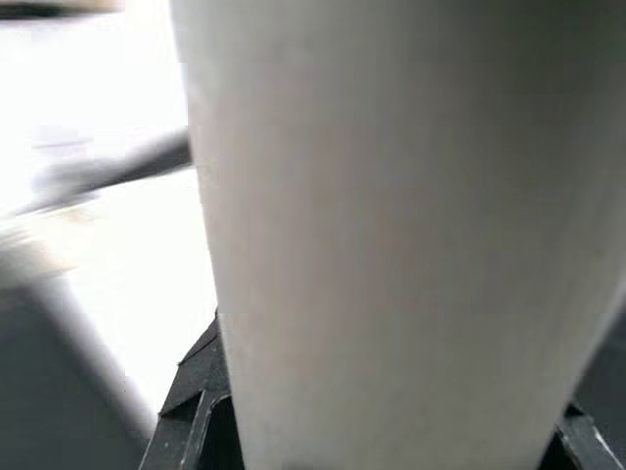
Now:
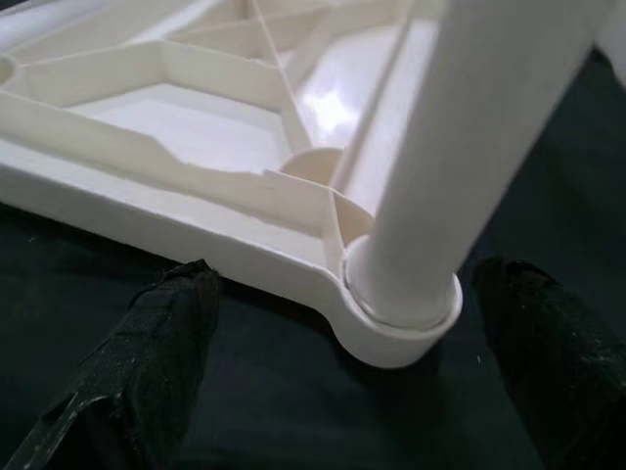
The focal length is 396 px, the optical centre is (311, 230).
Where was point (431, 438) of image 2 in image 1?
out of view
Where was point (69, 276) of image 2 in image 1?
out of view
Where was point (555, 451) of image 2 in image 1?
on the gripper
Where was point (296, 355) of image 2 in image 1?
out of view
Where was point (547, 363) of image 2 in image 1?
on the gripper
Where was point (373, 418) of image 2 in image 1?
out of view
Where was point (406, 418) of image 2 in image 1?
out of view
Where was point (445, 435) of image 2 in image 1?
out of view
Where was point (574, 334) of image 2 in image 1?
on the gripper
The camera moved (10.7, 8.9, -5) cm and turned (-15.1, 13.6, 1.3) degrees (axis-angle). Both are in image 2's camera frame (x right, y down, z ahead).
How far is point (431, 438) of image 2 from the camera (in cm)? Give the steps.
Match in image 1: out of view, so can't triangulate
Depth ~ 14.2 cm
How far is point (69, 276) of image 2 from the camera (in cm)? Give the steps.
Match in image 1: out of view, so can't triangulate
Depth ~ 17.3 cm
